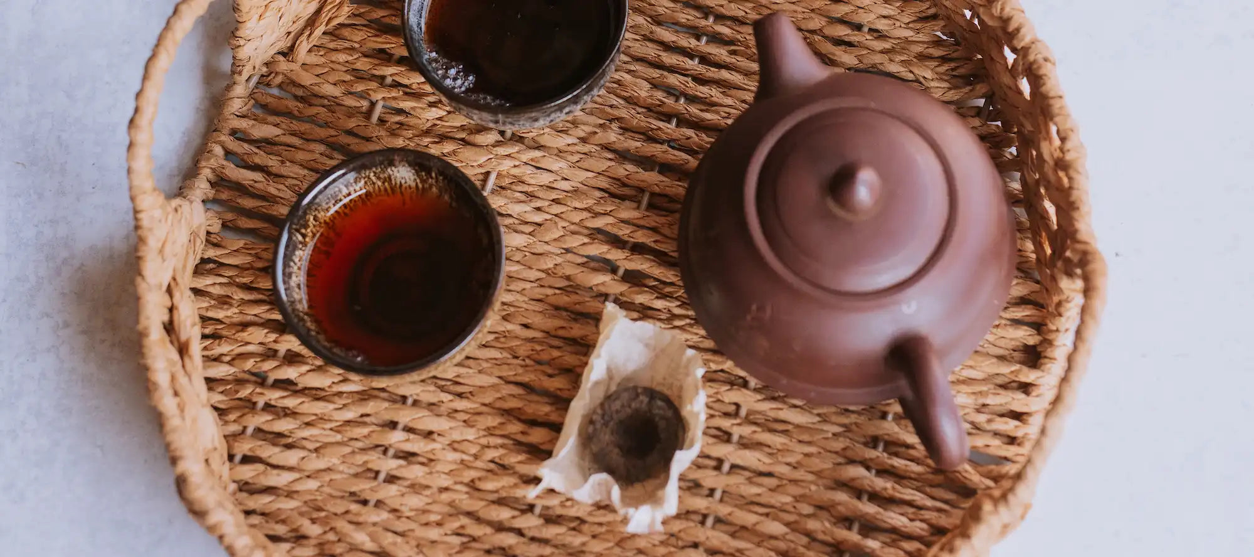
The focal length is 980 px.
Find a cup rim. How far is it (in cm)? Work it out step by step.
Location: (379, 162)
Opposite edges: (286, 322), (486, 197)
Apparent span = sqrt((486 - 286)^2 + (322 - 197)^2) = 236 px
Actual span ≈ 6.6 cm
Depth = focal length * actual span / apparent span = 980 * 6.6 / 236 = 27.4 cm
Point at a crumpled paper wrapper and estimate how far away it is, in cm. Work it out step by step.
Location: (605, 376)
Opposite edges: (628, 532), (651, 323)
Apparent span = sqrt((651 - 628)^2 + (532 - 323)^2) = 210 px
Actual span ≈ 6.2 cm
Depth = focal length * actual span / apparent span = 980 * 6.2 / 210 = 28.9 cm
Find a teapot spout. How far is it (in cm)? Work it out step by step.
Location: (784, 58)
Opposite edges: (767, 15), (796, 90)
Apparent span = sqrt((796 - 767)^2 + (90 - 15)^2) = 80 px
Actual span ≈ 2.2 cm
Depth = focal length * actual span / apparent span = 980 * 2.2 / 80 = 26.9 cm
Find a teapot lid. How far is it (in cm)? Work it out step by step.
Location: (849, 192)
Opposite edges: (819, 101), (881, 290)
Apparent span = sqrt((881 - 819)^2 + (290 - 101)^2) = 199 px
Actual span ≈ 4.9 cm
Depth = focal length * actual span / apparent span = 980 * 4.9 / 199 = 24.1 cm
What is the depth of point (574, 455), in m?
0.291
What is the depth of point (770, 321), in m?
0.253
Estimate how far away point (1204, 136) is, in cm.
37.1
